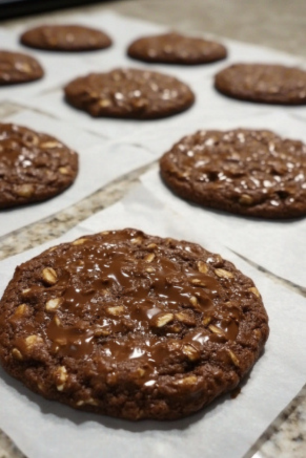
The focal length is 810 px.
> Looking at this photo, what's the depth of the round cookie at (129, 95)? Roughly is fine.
It's 0.52 metres away.
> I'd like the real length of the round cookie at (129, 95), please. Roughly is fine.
Roughly 0.08 metres.
